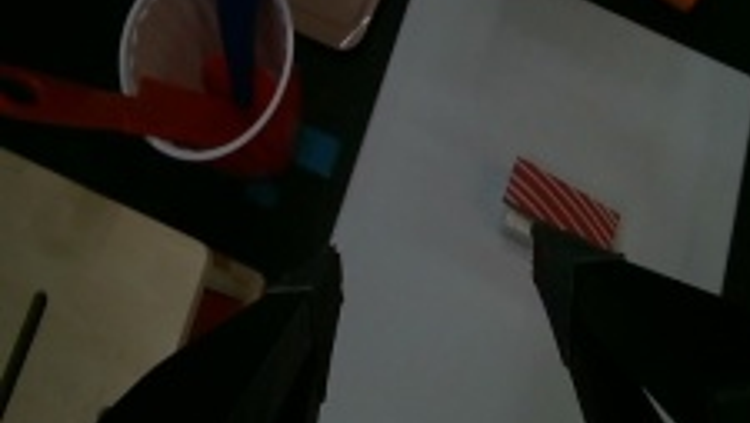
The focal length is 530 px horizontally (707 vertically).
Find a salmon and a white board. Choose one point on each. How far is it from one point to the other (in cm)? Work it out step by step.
Salmon: at (561, 204), depth ≈ 33.8 cm
White board: at (501, 248), depth ≈ 35.5 cm
Gap in the image plane ≈ 4.3 cm
Depth gap = 35.5 - 33.8 = 1.7 cm
Straight-line distance = √(gap in the image plane² + depth gap²) = √(4.3² + 1.7²) = 4.6 cm
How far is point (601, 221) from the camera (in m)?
0.336
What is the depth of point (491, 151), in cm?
36.5
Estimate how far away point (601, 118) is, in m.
0.365
